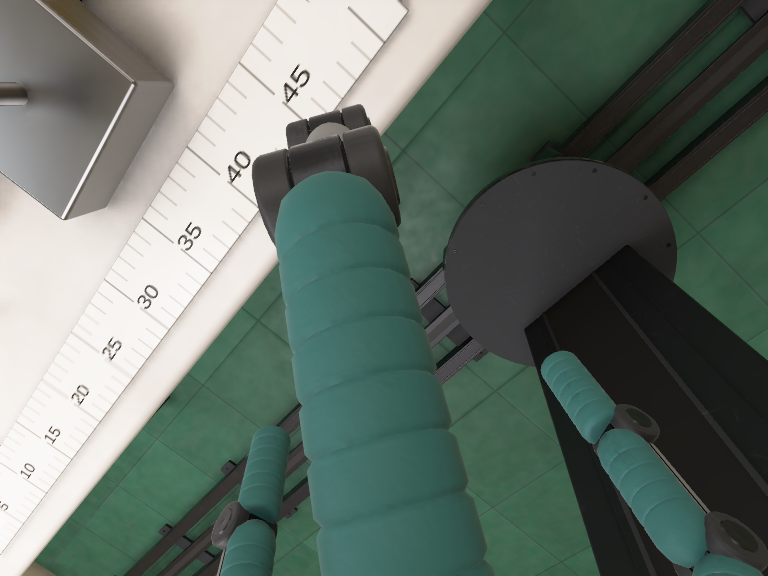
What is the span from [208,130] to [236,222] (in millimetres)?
79

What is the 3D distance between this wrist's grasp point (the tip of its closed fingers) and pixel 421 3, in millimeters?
269

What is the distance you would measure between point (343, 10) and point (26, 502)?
2.342 ft

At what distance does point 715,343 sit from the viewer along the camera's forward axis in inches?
21.17

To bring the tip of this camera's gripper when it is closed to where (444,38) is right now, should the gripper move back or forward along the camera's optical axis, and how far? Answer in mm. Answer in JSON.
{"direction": "forward", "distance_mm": 158}

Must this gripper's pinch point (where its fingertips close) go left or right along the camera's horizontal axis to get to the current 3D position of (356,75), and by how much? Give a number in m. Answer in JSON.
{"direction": "left", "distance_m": 0.025}

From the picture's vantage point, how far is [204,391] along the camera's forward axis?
1.45 meters

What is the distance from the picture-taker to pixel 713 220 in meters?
1.05

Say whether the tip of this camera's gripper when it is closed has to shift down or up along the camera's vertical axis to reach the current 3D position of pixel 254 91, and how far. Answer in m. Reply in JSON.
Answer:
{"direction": "up", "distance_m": 0.174}

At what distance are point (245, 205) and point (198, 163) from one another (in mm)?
52

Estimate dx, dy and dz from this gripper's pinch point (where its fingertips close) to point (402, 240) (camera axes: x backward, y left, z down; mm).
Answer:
(-992, -44, -139)

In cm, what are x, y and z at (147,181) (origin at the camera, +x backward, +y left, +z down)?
(-40.8, 21.3, -9.6)

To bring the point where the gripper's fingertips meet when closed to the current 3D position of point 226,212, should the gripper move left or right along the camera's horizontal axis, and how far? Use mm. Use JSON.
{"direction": "left", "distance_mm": 144}

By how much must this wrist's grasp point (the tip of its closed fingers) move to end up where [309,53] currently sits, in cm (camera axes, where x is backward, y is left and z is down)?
(-17.0, 6.0, -19.6)

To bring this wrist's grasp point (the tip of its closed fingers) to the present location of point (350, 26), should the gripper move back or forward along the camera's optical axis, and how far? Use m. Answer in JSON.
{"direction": "forward", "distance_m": 0.159}

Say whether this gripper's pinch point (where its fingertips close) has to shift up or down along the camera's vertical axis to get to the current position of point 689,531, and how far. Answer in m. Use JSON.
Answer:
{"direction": "down", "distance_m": 0.046}

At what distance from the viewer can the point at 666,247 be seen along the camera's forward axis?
842 millimetres

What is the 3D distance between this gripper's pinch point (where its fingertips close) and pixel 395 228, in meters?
0.12

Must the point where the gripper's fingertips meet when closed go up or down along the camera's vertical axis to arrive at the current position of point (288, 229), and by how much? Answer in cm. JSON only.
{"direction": "up", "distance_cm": 2.4}

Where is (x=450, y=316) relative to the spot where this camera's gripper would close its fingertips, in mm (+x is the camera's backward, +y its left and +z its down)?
(-1025, -172, 58)
